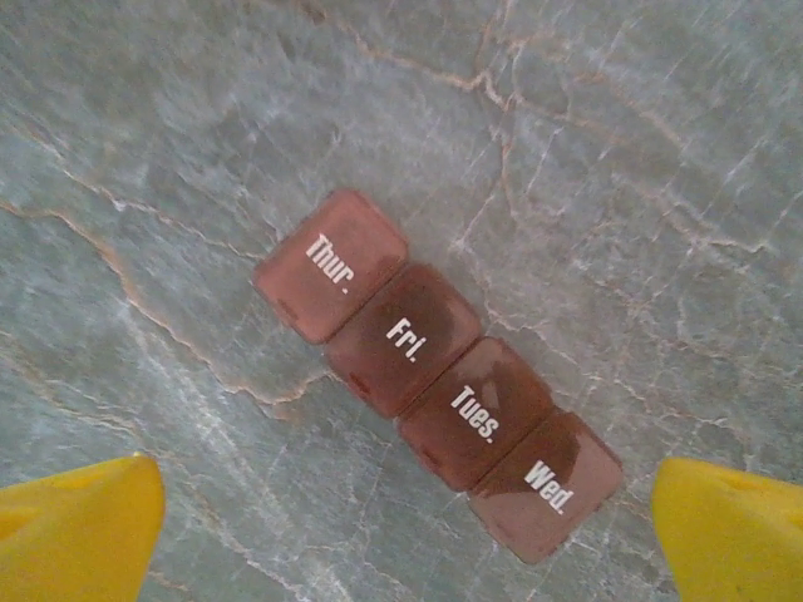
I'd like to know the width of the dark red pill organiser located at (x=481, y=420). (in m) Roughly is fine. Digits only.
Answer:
0.03
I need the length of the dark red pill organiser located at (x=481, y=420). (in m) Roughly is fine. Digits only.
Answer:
0.11
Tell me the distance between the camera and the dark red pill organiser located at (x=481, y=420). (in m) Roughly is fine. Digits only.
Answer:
0.14
